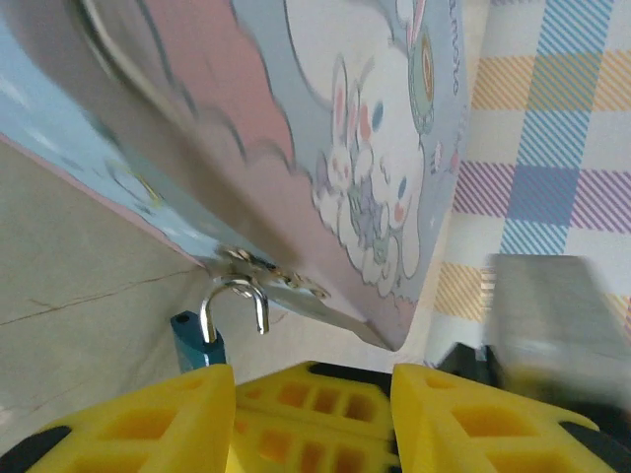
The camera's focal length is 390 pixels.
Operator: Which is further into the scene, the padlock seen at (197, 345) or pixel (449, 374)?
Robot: padlock seen at (197, 345)
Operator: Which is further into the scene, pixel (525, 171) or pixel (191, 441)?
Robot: pixel (525, 171)
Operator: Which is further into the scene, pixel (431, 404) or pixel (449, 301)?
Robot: pixel (449, 301)
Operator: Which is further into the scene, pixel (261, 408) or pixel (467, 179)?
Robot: pixel (467, 179)
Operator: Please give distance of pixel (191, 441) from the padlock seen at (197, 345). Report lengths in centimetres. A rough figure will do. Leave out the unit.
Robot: 7
